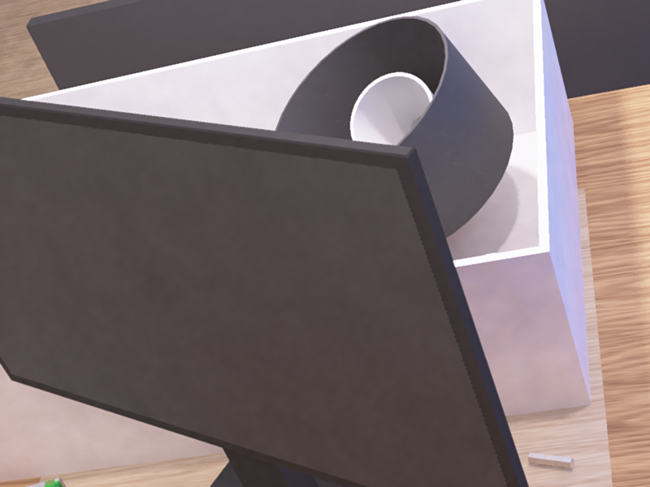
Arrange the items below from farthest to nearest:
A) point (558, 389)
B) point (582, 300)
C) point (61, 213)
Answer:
point (582, 300) > point (558, 389) > point (61, 213)

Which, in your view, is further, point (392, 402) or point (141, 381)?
point (141, 381)

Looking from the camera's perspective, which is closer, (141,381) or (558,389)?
(141,381)

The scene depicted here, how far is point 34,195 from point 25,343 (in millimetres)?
217

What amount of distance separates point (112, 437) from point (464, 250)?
1.241 ft

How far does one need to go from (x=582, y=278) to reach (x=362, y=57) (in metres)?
0.31

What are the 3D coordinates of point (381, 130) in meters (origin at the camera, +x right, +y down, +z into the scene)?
(0.054, -0.108, 1.235)

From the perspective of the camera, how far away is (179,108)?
1397 millimetres

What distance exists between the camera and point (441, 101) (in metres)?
1.12

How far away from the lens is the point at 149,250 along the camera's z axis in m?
0.82

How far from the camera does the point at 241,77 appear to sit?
4.471ft

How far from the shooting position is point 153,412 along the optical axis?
3.244 ft

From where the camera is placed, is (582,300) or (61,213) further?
(582,300)

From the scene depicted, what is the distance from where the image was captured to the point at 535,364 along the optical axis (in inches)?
40.91

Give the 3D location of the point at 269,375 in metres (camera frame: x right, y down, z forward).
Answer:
(-0.036, 0.086, 0.847)

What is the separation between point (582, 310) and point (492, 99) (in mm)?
213

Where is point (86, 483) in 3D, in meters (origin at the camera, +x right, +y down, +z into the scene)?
(-0.217, 0.218, 1.177)

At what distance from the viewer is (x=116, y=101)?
140.1 cm

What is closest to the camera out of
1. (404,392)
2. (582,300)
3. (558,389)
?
(404,392)

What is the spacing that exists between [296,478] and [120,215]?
27.8 centimetres

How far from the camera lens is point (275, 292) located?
772mm

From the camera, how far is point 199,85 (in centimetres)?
137.5

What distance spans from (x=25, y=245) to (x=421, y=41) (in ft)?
1.58
